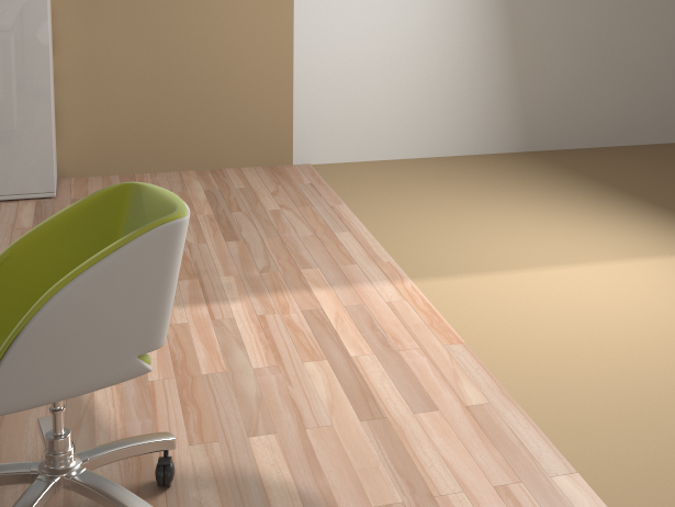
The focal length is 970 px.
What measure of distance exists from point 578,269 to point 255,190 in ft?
6.13

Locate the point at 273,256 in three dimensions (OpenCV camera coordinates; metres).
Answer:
(-0.28, 0.01, 4.37)

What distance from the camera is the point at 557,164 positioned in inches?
232

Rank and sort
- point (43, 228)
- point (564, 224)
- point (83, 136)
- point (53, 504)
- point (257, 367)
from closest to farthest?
1. point (43, 228)
2. point (53, 504)
3. point (257, 367)
4. point (564, 224)
5. point (83, 136)

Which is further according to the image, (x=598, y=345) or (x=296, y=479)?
(x=598, y=345)

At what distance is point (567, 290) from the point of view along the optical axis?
4.04 m

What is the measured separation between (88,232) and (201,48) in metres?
3.03

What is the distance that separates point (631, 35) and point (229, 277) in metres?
3.39

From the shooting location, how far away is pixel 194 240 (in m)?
4.55

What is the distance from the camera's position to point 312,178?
5.52 m

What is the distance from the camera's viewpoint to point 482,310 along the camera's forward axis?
3.85 meters

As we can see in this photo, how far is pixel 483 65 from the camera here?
19.3 ft

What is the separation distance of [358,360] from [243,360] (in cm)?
39

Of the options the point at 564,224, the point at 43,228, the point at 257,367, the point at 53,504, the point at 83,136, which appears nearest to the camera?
the point at 43,228

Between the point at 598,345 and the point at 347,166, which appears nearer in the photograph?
the point at 598,345

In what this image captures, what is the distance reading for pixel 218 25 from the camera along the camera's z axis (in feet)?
17.7

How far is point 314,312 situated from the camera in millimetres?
3821

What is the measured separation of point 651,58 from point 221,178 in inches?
115

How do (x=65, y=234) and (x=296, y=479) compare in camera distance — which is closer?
(x=65, y=234)

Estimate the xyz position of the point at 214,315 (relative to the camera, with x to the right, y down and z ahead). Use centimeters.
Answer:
(-46, 23, 379)

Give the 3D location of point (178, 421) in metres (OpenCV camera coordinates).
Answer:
(-0.48, 0.49, 3.08)

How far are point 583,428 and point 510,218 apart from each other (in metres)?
1.98

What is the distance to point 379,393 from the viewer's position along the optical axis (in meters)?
3.24
